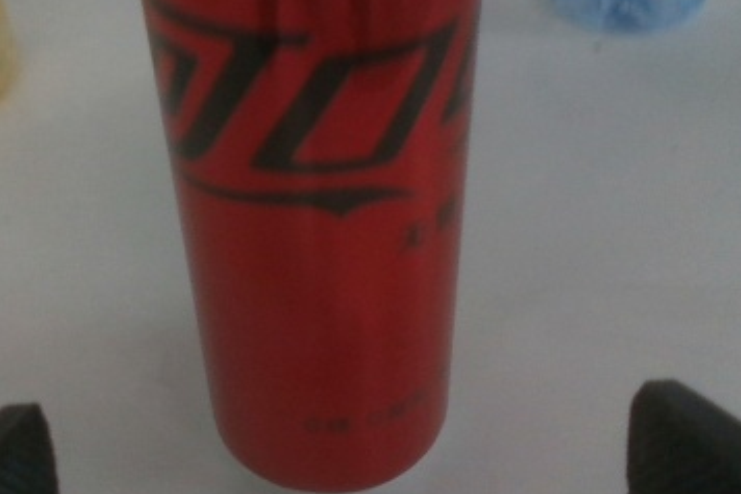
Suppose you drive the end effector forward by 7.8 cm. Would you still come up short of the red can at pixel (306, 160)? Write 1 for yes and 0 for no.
0
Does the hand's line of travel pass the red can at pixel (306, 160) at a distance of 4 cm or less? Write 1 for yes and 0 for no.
1
